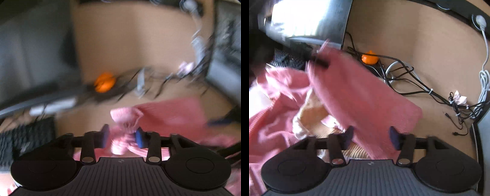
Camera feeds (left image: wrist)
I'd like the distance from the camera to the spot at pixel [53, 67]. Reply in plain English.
The range from the camera to the spot at pixel [53, 67] is 19.6 cm.
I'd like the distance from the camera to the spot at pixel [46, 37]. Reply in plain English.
The range from the camera to the spot at pixel [46, 37] is 15.9 cm.
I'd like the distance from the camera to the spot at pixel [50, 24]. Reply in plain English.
The range from the camera to the spot at pixel [50, 24] is 14.8 cm.
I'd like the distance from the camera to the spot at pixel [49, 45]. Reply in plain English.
The range from the camera to the spot at pixel [49, 45] is 17.0 cm.
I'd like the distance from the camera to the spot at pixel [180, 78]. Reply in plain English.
The range from the camera to the spot at pixel [180, 78] is 43.9 cm.
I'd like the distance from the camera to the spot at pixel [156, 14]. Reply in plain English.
The range from the camera to the spot at pixel [156, 14] is 28.5 cm.
